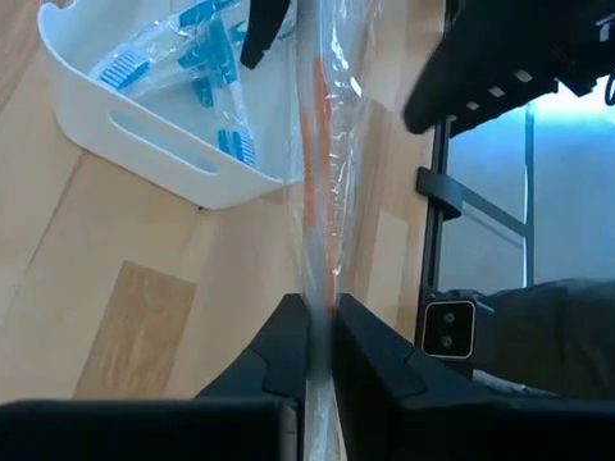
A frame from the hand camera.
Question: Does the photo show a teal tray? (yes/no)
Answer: No.

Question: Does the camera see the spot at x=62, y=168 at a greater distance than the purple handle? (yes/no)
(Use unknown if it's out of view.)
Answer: unknown

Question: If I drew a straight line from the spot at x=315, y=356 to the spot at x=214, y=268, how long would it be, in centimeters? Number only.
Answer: 18.3

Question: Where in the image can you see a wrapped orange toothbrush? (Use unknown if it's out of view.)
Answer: x=313, y=167

